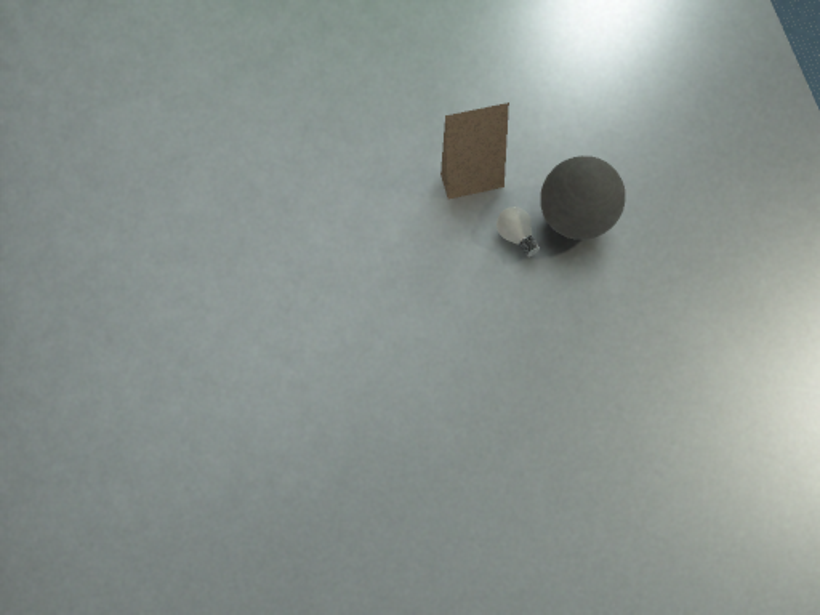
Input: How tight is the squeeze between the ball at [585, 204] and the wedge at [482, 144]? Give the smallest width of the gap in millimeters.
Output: 39 mm
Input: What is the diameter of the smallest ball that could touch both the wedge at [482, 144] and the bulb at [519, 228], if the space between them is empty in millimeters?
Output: 33 mm
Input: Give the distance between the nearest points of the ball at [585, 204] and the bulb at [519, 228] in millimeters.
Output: 11 mm
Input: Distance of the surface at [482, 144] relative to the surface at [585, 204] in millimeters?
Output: 103 mm
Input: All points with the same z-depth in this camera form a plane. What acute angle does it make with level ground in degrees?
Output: 20 degrees
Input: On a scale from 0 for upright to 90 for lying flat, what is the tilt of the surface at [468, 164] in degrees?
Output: 16 degrees
